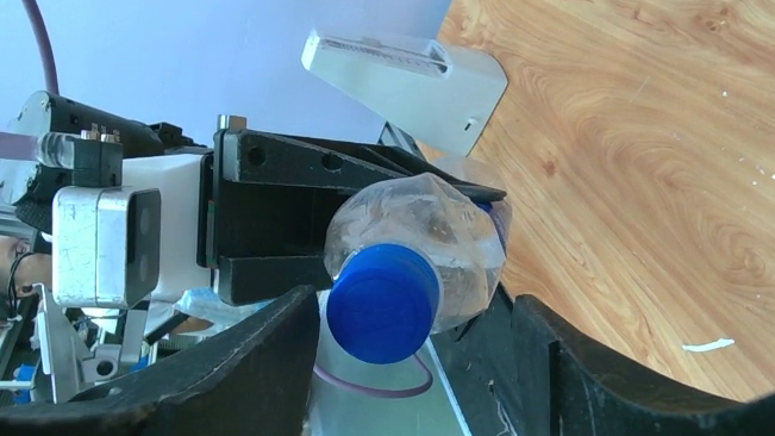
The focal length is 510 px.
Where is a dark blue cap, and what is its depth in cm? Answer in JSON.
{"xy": [385, 293], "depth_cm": 13.4}
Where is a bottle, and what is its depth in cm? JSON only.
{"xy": [406, 224], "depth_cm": 17.2}
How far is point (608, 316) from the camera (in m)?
0.38
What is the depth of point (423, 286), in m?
0.14
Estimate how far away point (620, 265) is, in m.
0.38
